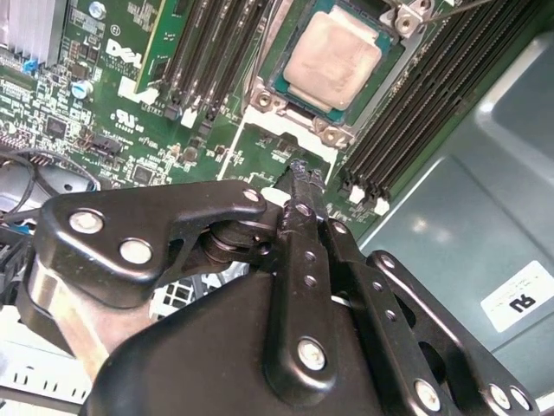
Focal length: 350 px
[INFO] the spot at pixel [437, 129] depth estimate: 21.3 cm
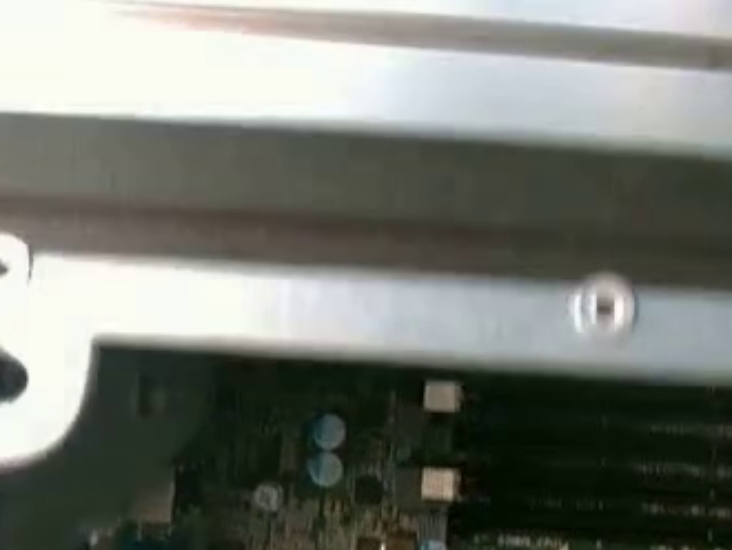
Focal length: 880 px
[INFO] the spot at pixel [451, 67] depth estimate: 25.2 cm
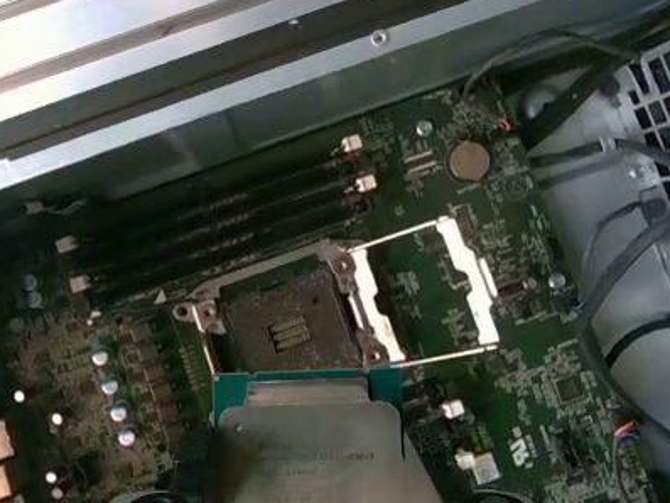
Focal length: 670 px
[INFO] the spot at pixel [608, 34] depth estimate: 34.6 cm
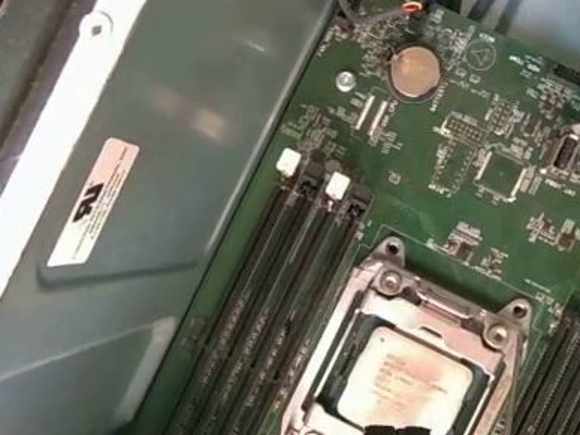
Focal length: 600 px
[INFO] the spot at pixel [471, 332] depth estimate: 22.2 cm
